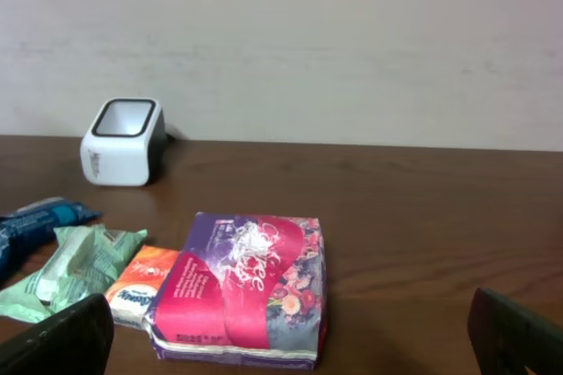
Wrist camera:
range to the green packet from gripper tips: 25.5 cm
